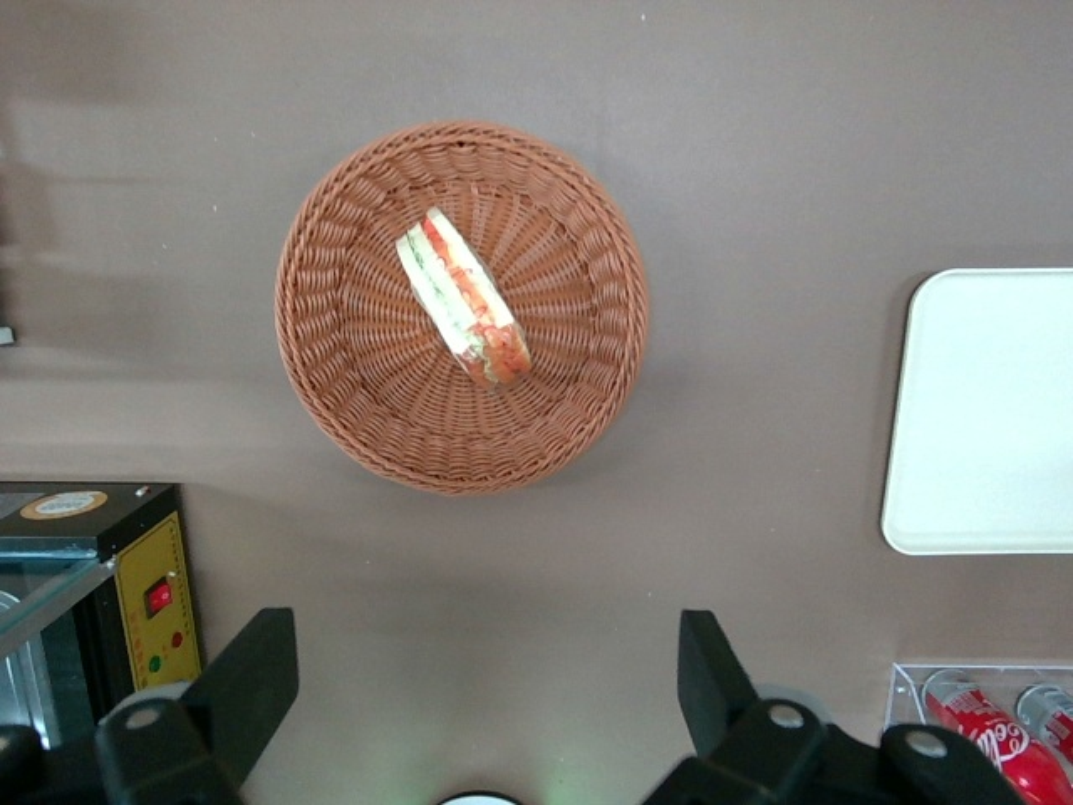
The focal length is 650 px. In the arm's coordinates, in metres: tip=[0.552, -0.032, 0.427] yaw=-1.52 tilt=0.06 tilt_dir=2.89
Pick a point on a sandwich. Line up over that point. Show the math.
Sandwich: at (461, 297)
Where the gripper would land: (532, 367)
Error right in the image ~ -0.047 m
Error up in the image ~ 0.064 m
Image right, in the arm's axes = (cos(yaw), sin(yaw)) = (cos(-1.52), sin(-1.52)) = (0.051, -0.999)
Image up, in the arm's axes = (-sin(yaw), cos(yaw)) = (0.999, 0.051)
Move = error right * image right + error up * image up = -0.047 * (0.051, -0.999) + 0.064 * (0.999, 0.051) = (0.062, 0.050) m
Goal = tip + move = (0.552, -0.032) + (0.062, 0.050) = (0.614, 0.018) m
Length of the move = sqrt(0.062**2 + 0.050**2) = 0.080 m
Lined up already (within 0.02 m)? 0.080 >= 0.02, so no
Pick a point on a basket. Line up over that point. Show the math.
Basket: at (344, 405)
Where the gripper would land: (532, 367)
Error right in the image ~ -0.160 m
Error up in the image ~ -0.027 m
Image right, in the arm's axes = (cos(yaw), sin(yaw)) = (cos(-1.52), sin(-1.52)) = (0.051, -0.999)
Image up, in the arm's axes = (-sin(yaw), cos(yaw)) = (0.999, 0.051)
Move = error right * image right + error up * image up = -0.160 * (0.051, -0.999) + (-0.027) * (0.999, 0.051) = (-0.035, 0.158) m
Goal = tip + move = (0.552, -0.032) + (-0.035, 0.158) = (0.517, 0.126) m
Length of the move = sqrt((-0.035)**2 + 0.158**2) = 0.162 m
Lined up already (within 0.02 m)? 0.162 >= 0.02, so no
